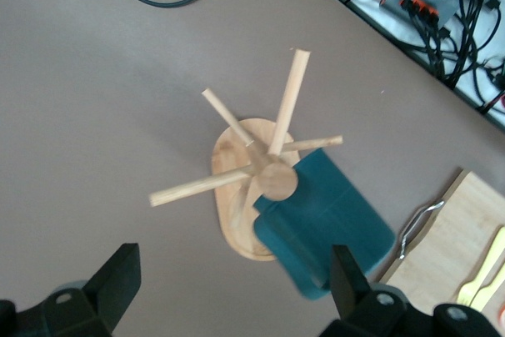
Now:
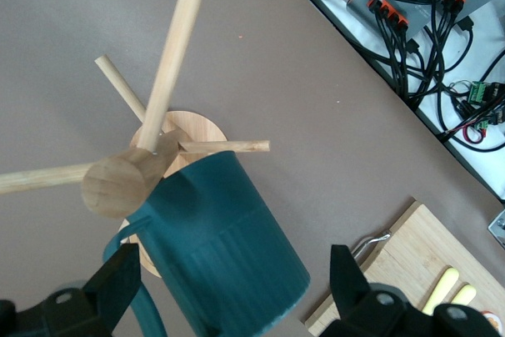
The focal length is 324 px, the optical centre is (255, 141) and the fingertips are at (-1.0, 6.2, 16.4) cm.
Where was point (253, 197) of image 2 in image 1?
[345, 179]
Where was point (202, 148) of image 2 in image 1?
[289, 147]
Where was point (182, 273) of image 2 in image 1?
[305, 238]
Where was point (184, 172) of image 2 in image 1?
[298, 167]
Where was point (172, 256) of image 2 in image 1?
[297, 227]
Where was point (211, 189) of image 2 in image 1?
[318, 177]
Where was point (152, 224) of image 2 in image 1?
[280, 206]
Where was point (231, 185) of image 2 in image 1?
[330, 172]
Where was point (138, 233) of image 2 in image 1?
[267, 214]
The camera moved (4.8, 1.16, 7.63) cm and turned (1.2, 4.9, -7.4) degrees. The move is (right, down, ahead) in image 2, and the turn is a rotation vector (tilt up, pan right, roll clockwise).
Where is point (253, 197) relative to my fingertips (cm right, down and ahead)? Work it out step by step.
In image 1: (345, 179)
Lens distortion: small
Without the rotation = (345, 179) rotated by (-1.2, -4.9, 7.4) degrees = (310, 194)
Shift in x = 310 - 253 = 57 px
Pixels from centre = 310 - 255 = 55 px
Depth = (focal length * move right - pixels from centre * move ahead) / shift = (324 * 4.8 - 55 * 7.63) / 57 = (1555.2 - 419.65) / 57 = 1135.55 / 57 = 19.9 cm
Right of the camera = (x - centre x) * depth / focal length = (253 - 255) * 19.9 / 324 = -0.1 cm
Down from the camera = (y - centre y) * depth / focal length = (197 - 141) * 19.9 / 324 = 3.4 cm
From the fingertips = (right, down, depth) - fingertips = (-0.1, 3.4, 19.9) - (-1.0, 6.2, 16.4) = (0.9, -2.8, 3.5) cm
Would the fingertips close on that exact spot? no
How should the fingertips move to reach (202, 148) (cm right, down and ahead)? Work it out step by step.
In image 1: (289, 147)
Lens distortion: small
Without the rotation = (289, 147) rotated by (-1.2, -4.9, 7.4) degrees = (260, 156)
Shift in x = 260 - 202 = 58 px
Pixels from centre = 260 - 255 = 5 px
Depth = (focal length * move right - pixels from centre * move ahead) / shift = (324 * 4.8 - 5 * 7.63) / 58 = (1555.2 - 38.15) / 58 = 1517.05 / 58 = 26.2 cm
Right of the camera = (x - centre x) * depth / focal length = (202 - 255) * 26.2 / 324 = -4.3 cm
Down from the camera = (y - centre y) * depth / focal length = (148 - 141) * 26.2 / 324 = 0.6 cm
From the fingertips = (right, down, depth) - fingertips = (-4.3, 0.6, 26.2) - (-1.0, 6.2, 16.4) = (-3.3, -5.6, 9.8) cm
Would the fingertips close on that exact spot? no
